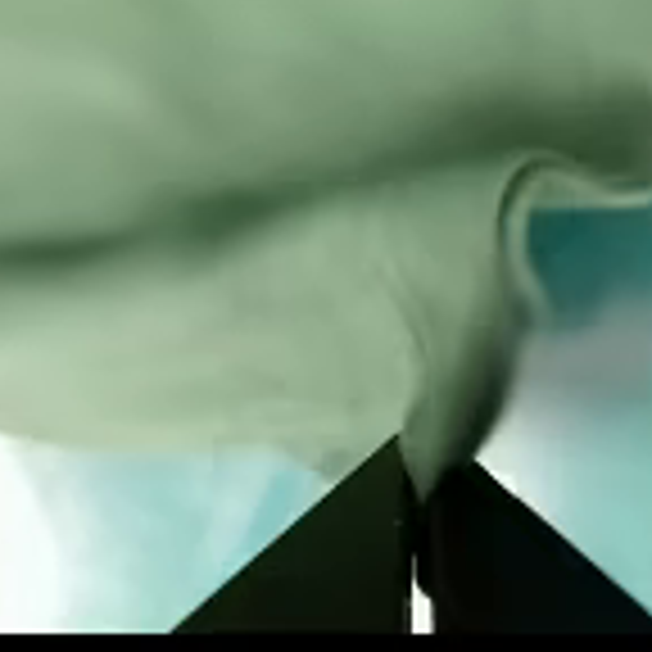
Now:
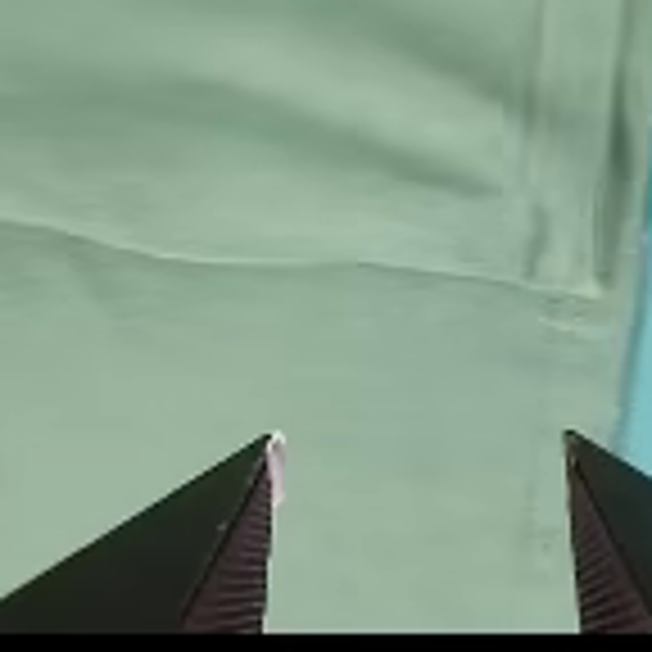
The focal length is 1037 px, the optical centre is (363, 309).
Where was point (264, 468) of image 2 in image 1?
on the gripper
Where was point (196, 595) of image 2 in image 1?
on the gripper
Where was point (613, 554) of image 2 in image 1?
on the gripper
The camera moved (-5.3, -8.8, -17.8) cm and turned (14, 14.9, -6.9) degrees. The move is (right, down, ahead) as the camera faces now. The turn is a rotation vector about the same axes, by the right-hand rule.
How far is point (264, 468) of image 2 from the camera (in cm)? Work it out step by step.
Same point in image 1: it moves with the camera, so can't triangulate
Depth by eye ~ 15.6 cm
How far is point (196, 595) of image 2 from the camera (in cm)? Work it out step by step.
Same point in image 1: it moves with the camera, so can't triangulate
Depth by eye ~ 12.6 cm
